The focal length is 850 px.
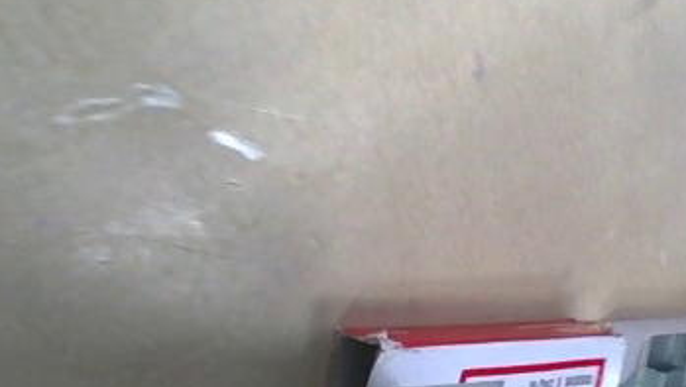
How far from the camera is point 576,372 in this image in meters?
0.170

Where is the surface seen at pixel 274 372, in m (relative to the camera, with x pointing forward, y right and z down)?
(0.144, -0.012, 0.031)

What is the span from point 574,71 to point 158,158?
9.6cm

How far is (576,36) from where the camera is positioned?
17.7cm

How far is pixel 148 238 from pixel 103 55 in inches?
1.02

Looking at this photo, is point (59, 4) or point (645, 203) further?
point (645, 203)

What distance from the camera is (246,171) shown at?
133 millimetres

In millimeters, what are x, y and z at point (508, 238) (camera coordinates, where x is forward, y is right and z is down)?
(176, 35, 10)

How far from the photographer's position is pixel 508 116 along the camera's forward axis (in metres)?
0.169

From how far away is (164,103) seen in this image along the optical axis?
0.404ft

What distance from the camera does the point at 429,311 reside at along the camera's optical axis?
0.165 meters

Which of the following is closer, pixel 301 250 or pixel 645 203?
pixel 301 250

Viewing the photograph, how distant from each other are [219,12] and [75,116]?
0.026 meters

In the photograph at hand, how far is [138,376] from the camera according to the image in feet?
0.419

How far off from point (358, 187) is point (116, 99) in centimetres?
4.5

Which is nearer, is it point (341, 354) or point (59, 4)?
point (59, 4)

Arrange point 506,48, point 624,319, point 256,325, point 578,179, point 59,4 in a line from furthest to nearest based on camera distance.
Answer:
point 624,319, point 578,179, point 506,48, point 256,325, point 59,4

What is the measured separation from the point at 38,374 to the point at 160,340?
0.060 ft

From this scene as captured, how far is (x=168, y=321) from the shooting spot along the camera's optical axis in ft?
0.424

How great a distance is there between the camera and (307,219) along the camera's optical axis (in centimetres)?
14.2

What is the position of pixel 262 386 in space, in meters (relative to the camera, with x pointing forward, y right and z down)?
(0.142, -0.013, 0.033)

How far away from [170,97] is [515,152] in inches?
3.02

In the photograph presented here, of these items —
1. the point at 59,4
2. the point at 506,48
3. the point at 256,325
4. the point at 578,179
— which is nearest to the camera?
the point at 59,4
